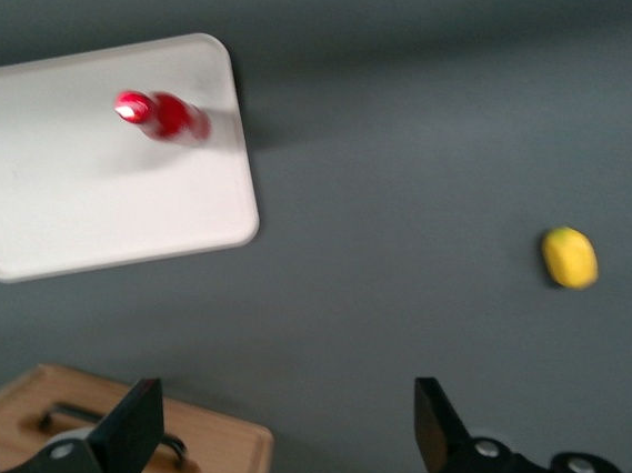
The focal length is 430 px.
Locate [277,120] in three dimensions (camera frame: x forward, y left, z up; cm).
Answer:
(55.3, 5.0, 15.0)

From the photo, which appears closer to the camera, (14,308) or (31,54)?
(31,54)

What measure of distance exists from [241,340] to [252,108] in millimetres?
314

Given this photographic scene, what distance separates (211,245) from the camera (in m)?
0.57

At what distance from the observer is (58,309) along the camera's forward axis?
0.58 metres

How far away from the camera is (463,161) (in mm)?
566

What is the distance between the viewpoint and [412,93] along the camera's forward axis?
21.70 inches

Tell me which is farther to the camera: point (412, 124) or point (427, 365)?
point (427, 365)

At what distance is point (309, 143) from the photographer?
558mm

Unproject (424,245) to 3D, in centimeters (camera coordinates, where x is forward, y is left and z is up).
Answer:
(58.1, -14.7, -1.3)

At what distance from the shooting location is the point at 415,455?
2.060 feet

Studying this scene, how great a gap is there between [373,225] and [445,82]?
0.21 m

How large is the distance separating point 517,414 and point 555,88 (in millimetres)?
458

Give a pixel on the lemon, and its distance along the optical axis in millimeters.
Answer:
[569,257], 540 millimeters

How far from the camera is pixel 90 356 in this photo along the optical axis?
1.950 ft

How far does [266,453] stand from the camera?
0.57 meters

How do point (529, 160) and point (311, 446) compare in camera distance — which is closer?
point (529, 160)

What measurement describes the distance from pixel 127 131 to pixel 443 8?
0.43 m
